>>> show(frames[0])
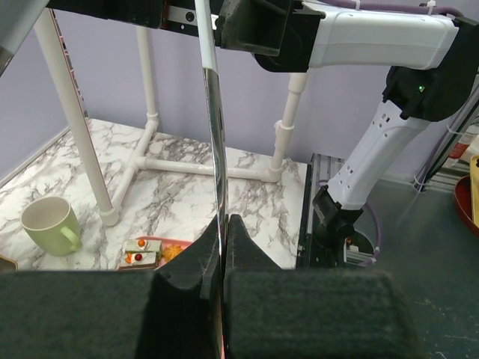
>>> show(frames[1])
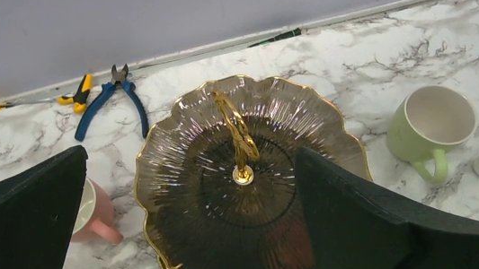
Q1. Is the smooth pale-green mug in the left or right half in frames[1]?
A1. Right

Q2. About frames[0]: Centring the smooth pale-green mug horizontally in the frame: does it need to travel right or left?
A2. Right

